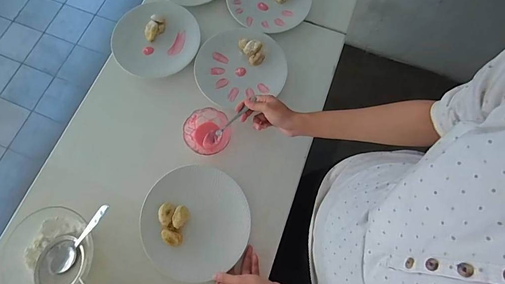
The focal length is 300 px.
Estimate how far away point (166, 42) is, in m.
0.69
